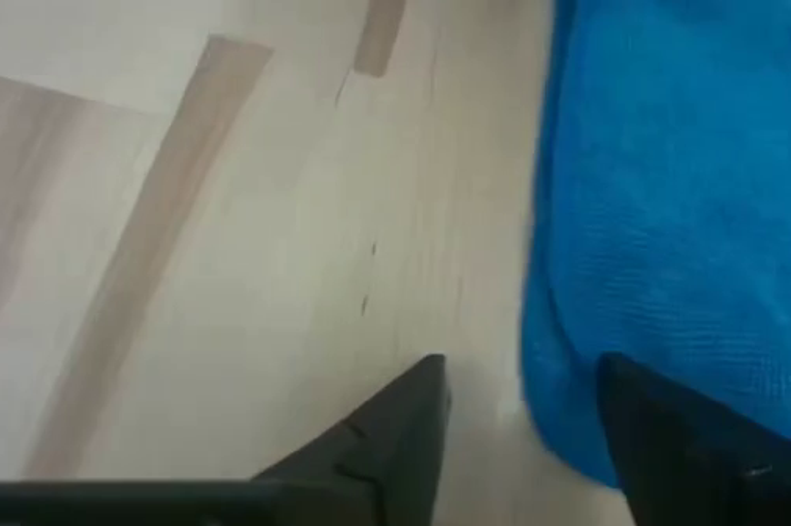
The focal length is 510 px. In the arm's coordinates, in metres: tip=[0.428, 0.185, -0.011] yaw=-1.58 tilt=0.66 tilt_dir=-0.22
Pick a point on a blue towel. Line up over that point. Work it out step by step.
Blue towel: pixel (751, 251)
Spot straight below the gripper: (517, 369)
Gap right in the picture: about 0.058 m
Gap up in the picture: about 0.030 m
Picture right, in the arm's axes = (cos(yaw), sin(yaw)) = (cos(-1.58), sin(-1.58)) = (-0.009, -1.000)
Picture up, in the arm's axes = (-sin(yaw), cos(yaw)) = (1.000, -0.009)
Move = gap right * picture right + gap up * picture up = 0.058 * (-0.009, -1.000) + 0.030 * (1.000, -0.009) = (0.029, -0.058) m
Goal = tip + move = (0.428, 0.185) + (0.029, -0.058) = (0.457, 0.127) m
Length of the move = sqrt(0.029^2 + (-0.058)^2) = 0.065 m
Already lined up (within 0.02 m)? 0.065 >= 0.02, so no
